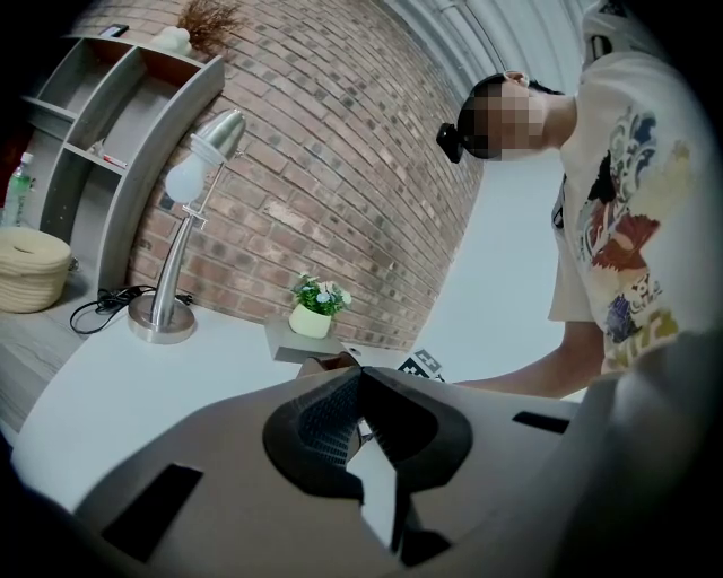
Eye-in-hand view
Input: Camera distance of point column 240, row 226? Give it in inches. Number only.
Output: 15.6
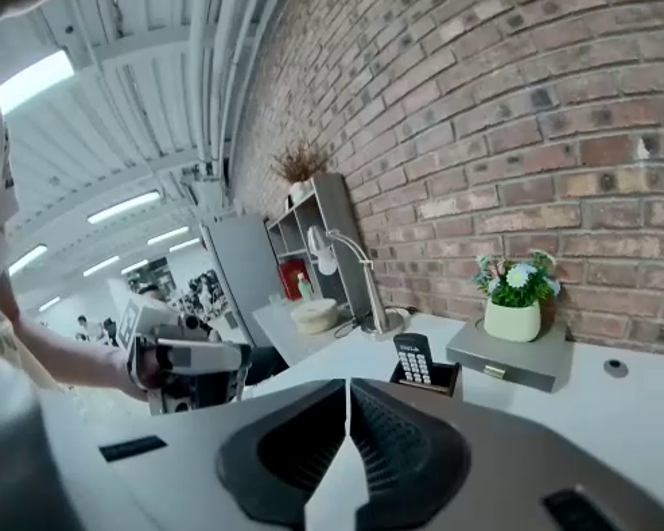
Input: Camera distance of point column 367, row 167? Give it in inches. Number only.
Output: 26.9
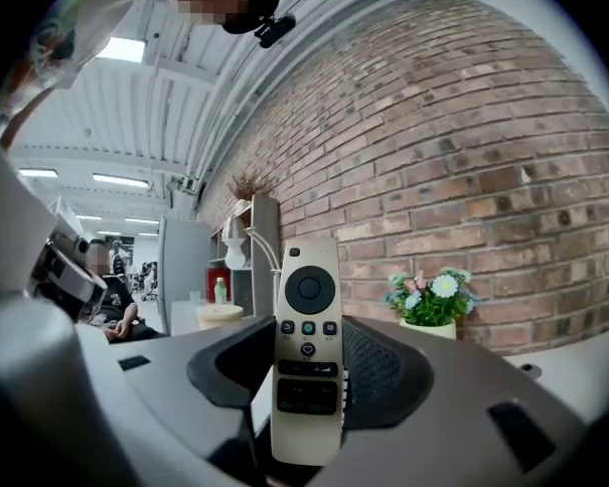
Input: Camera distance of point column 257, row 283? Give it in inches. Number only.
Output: 23.7
